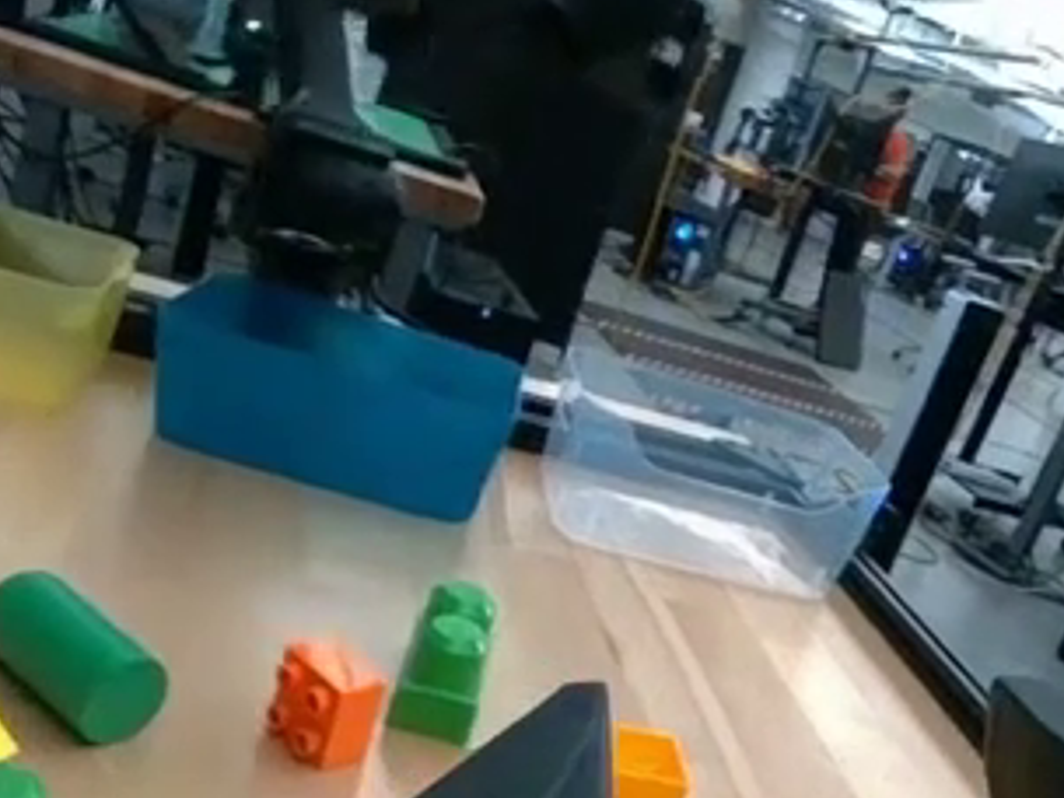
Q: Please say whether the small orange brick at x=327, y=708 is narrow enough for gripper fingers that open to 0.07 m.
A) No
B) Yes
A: B
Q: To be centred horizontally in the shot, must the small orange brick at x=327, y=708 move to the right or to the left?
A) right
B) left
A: A
